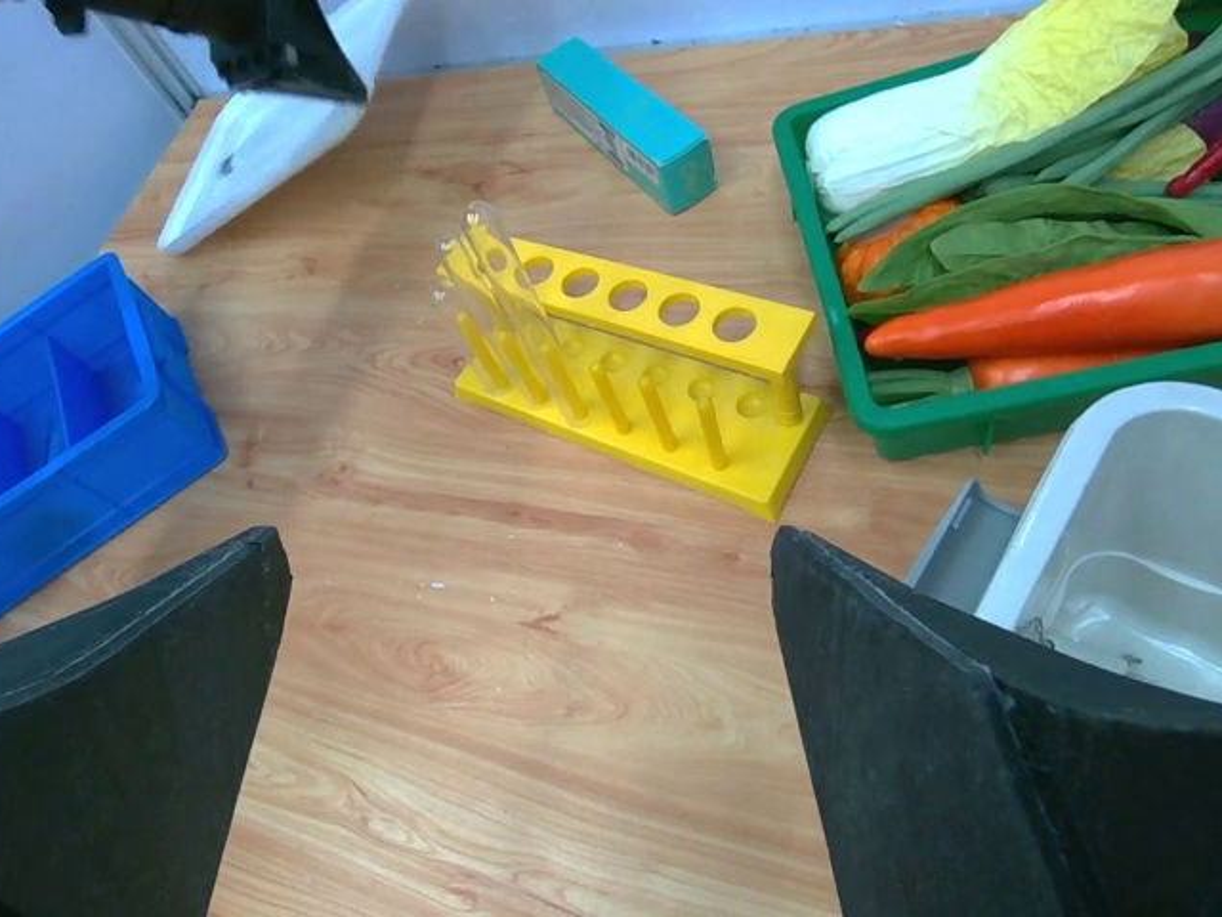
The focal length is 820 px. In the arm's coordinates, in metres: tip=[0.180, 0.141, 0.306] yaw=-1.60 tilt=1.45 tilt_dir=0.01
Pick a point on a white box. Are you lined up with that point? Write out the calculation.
White box: at (1169, 572)
Going straight down, the gripper lands at: (729, 808)
Gap right in the image ~ 0.195 m
Gap up in the image ~ 0.073 m
Image right, in the arm's axes = (cos(yaw), sin(yaw)) = (cos(-1.60), sin(-1.60)) = (-0.029, -1.000)
Image up, in the arm's axes = (-sin(yaw), cos(yaw)) = (1.000, -0.029)
Move = gap right * image right + gap up * image up = 0.195 * (-0.029, -1.000) + 0.073 * (1.000, -0.029) = (0.067, -0.197) m
Goal = tip + move = (0.180, 0.141) + (0.067, -0.197) = (0.247, -0.056) m
Length of the move = sqrt(0.067**2 + (-0.197)**2) = 0.208 m
Lined up (within 0.02 m)? 0.208 >= 0.02, so no
